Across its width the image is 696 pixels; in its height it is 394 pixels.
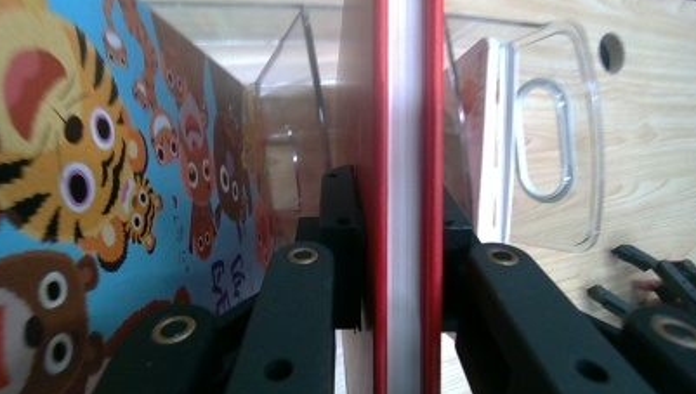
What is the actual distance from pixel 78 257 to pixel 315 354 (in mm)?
48

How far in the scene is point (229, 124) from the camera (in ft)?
0.611

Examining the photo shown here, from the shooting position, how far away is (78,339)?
0.065 metres

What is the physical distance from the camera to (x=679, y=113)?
527 millimetres

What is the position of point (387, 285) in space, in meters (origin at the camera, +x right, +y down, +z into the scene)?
(0.008, 0.017, 0.071)

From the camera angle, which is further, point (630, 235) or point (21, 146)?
point (630, 235)

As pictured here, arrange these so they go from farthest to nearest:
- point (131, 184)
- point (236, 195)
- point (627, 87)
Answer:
point (627, 87) > point (236, 195) > point (131, 184)

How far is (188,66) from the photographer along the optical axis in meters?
0.135

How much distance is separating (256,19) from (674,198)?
590mm

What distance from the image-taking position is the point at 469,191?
217 mm

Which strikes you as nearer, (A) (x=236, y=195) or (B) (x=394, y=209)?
(B) (x=394, y=209)

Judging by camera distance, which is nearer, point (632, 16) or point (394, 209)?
point (394, 209)

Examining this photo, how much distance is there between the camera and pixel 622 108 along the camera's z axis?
1.560ft

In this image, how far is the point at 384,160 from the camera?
70mm

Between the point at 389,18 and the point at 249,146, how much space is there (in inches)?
6.71

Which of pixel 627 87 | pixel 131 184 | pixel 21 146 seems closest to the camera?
pixel 21 146

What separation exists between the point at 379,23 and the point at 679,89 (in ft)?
2.151

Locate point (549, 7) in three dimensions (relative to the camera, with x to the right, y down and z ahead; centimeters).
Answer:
(22.5, -21.2, 42.0)

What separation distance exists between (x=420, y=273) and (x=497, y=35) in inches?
8.12

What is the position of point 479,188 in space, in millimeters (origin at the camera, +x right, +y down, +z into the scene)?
(73, -5, 211)

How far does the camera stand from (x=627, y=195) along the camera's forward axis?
480 millimetres

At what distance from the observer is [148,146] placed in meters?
0.098

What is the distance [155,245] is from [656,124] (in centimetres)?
62.7
